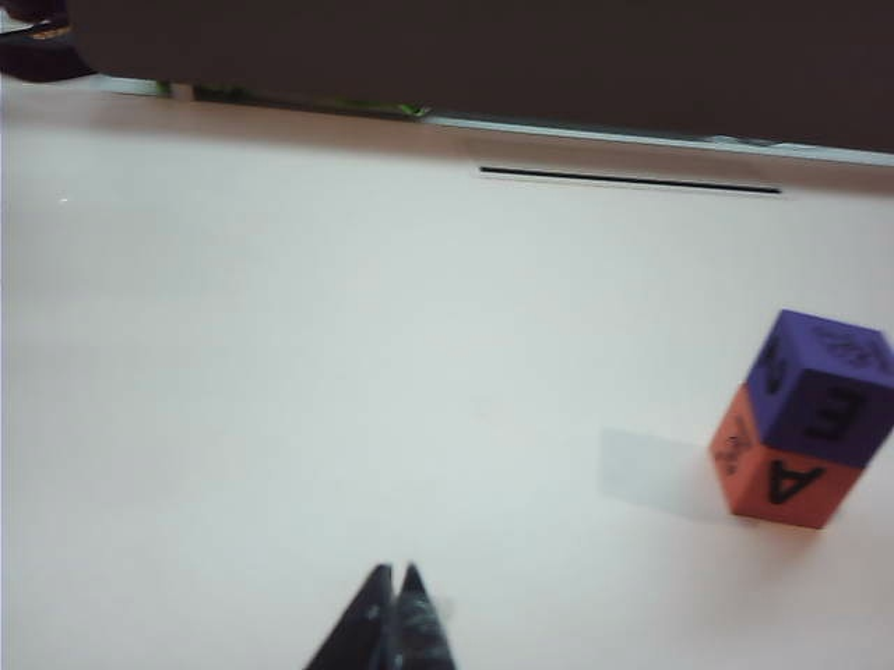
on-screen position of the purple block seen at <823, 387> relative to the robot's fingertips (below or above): Above.
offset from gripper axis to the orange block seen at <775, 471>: Right by 16.7 cm and down by 13.5 cm.
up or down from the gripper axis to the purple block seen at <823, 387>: Down.
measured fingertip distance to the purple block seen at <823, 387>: 26.1 cm.
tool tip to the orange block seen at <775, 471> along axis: 18.5 cm.
